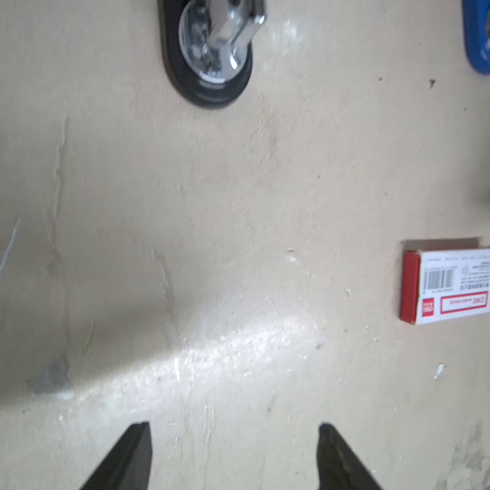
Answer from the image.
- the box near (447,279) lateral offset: Right by 0.131 meters
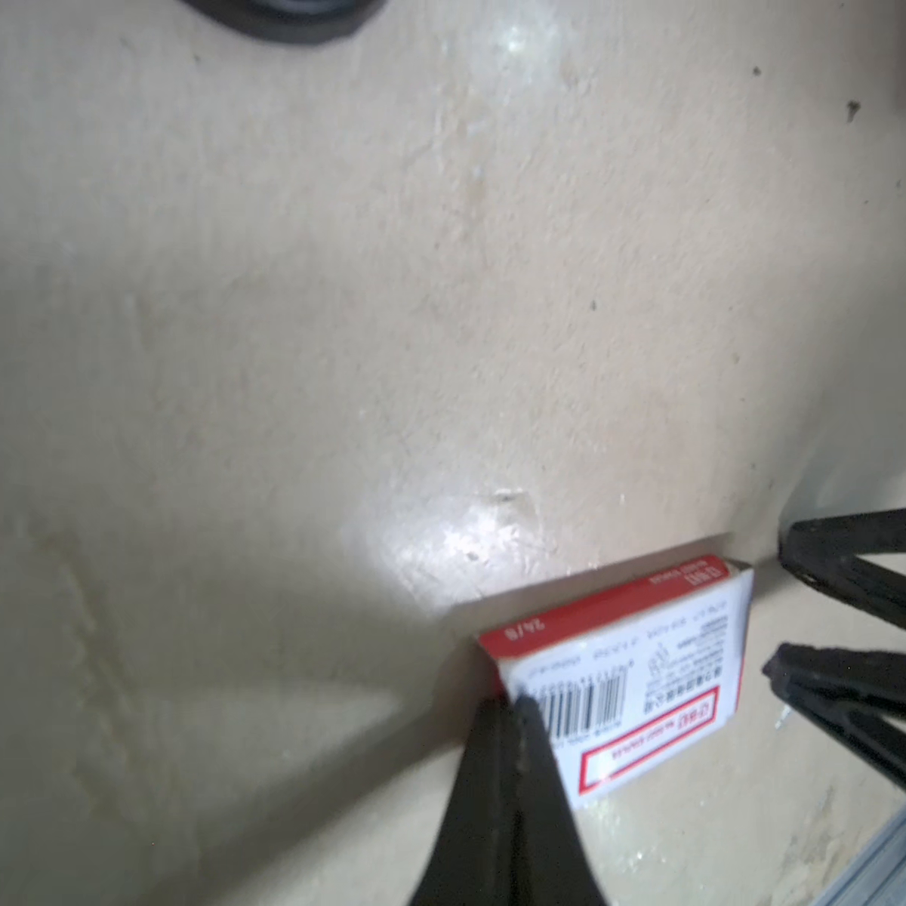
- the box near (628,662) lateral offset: Right by 0.026 meters
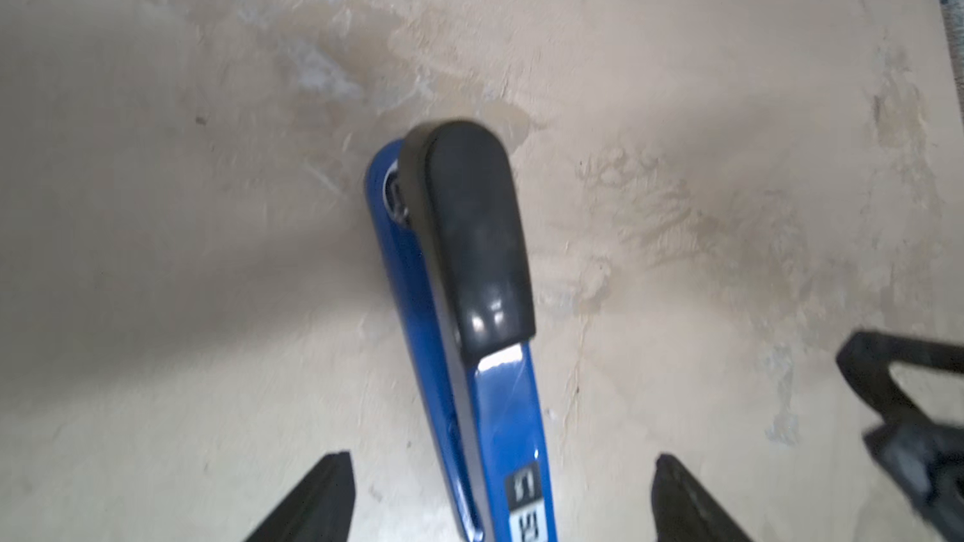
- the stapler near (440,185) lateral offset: Left by 0.014 meters
